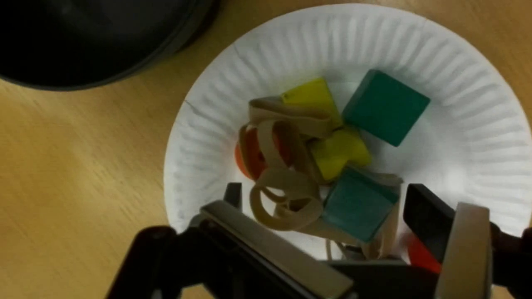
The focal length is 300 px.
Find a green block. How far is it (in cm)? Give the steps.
Position in the image: (386, 109)
Opposite edges: (370, 134), (400, 81)
Apparent size = √((400 - 370)² + (134 - 81)²) = 61 px
Actual size ≈ 3.2 cm
Depth = focal length · actual size / apparent size = 300 · 3.2 / 61 = 15.7 cm
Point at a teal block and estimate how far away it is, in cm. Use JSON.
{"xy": [361, 204], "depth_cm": 16.5}
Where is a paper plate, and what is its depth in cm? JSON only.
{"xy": [357, 37], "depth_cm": 18.2}
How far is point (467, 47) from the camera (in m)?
0.167
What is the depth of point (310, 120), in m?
0.173
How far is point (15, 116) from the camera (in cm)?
22.4
